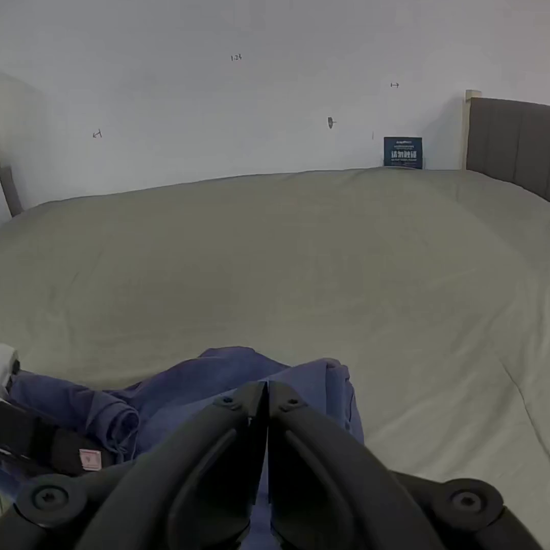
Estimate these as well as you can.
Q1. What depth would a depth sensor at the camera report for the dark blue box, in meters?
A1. 1.068

